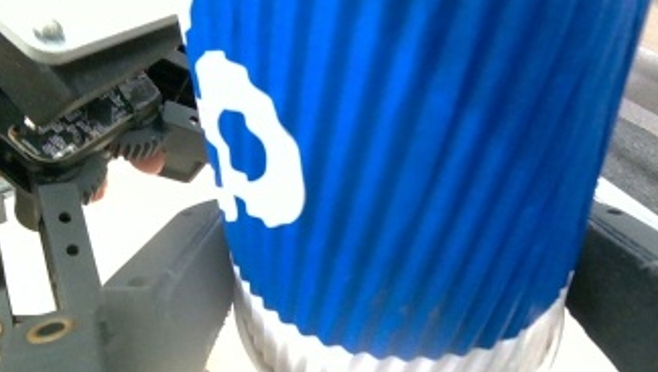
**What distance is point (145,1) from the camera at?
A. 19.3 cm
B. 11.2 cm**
B.

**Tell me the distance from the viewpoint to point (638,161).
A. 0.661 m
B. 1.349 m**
B.

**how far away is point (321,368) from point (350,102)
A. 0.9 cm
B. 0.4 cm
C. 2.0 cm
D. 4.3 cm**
D.

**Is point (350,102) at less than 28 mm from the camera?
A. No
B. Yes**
A.

